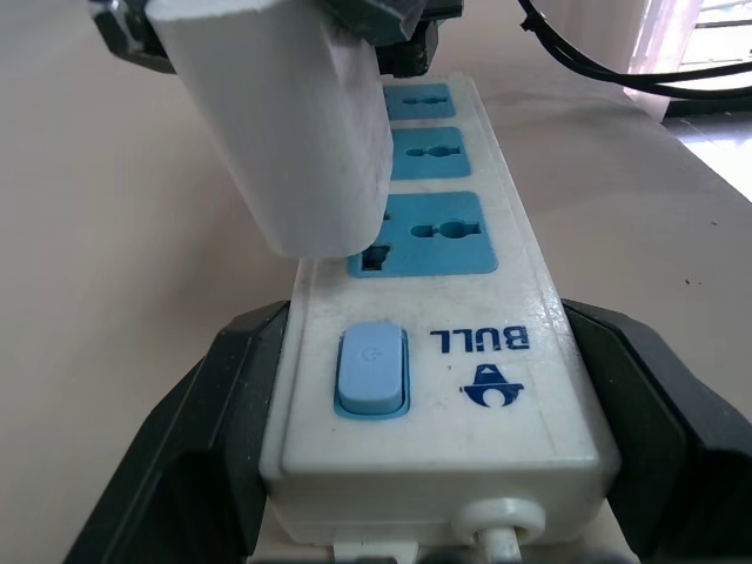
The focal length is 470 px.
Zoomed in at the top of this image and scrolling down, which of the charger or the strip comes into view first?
The charger
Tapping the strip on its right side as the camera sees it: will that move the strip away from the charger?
No
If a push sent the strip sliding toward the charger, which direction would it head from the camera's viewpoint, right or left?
Left
